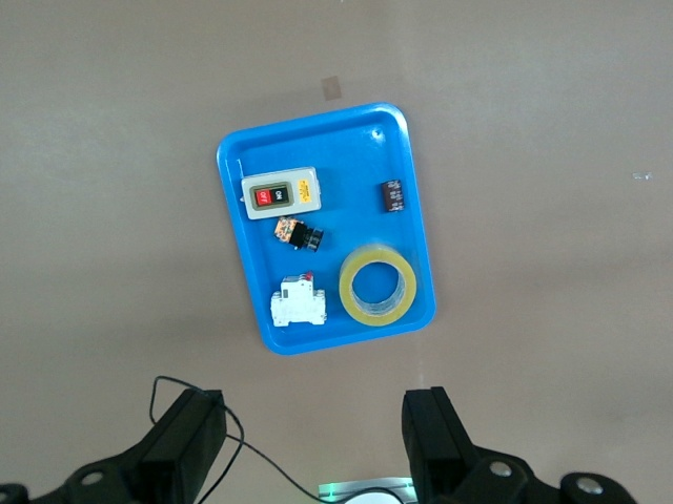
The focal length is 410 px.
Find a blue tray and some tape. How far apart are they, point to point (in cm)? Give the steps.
Blue tray: pixel (359, 147), depth ≈ 58.0 cm
Tape: pixel (372, 314), depth ≈ 59.2 cm
Difference in the image plane ≈ 24.0 cm
Depth difference = 59.2 − 58.0 = 1.2 cm
Total distance = √(difference in the image plane² + depth difference²) = √(24.0² + 1.2²) = 24.0 cm
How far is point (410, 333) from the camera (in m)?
0.65
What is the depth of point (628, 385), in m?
0.68
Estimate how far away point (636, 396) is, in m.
0.68
